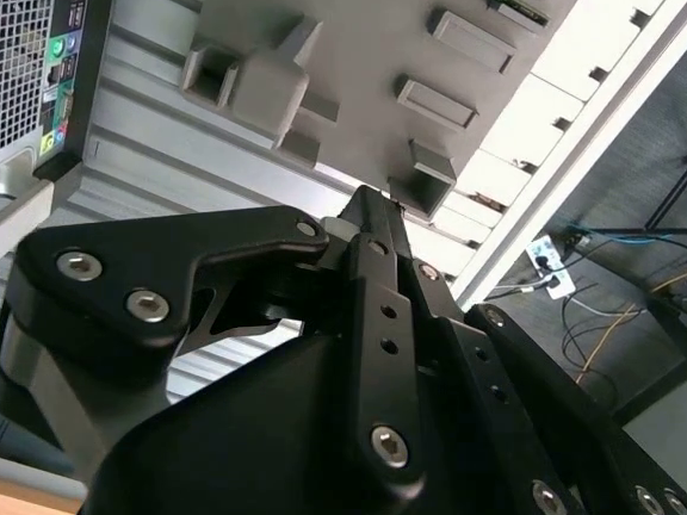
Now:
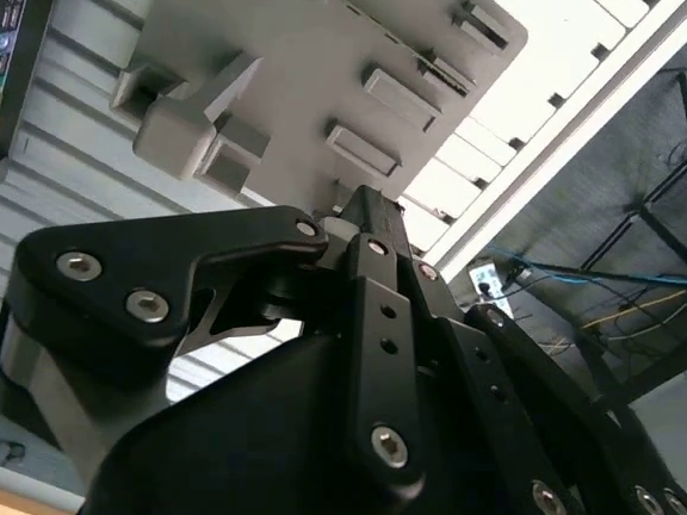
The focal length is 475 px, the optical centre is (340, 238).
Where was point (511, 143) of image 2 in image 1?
[592, 75]
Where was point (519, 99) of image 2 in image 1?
[599, 24]
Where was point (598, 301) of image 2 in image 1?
[666, 260]
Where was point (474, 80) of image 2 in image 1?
[550, 9]
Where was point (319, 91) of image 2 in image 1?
[385, 46]
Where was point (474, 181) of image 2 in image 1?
[555, 123]
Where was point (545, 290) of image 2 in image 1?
[607, 256]
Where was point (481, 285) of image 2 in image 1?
[538, 259]
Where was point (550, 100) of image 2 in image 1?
[632, 20]
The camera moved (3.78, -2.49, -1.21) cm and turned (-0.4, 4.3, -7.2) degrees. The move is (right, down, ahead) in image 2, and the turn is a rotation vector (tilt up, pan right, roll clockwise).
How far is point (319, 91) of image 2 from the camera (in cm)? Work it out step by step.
Same point in image 1: (385, 46)
Lens distortion: small
With the camera's turn undone = (385, 46) rotated by (0.4, -4.3, 7.2) degrees = (373, 48)
Disparity in x = 373 - 319 = 54 px
Pixels from centre = 373 - 340 = 33 px
Depth = (focal length · move right - pixels from centre · move ahead) / disparity = (475 · 3.78 - 33 · (-1.21)) / 54 = (1795.5 - (-39.93)) / 54 = 1835.43 / 54 = 34.0 cm
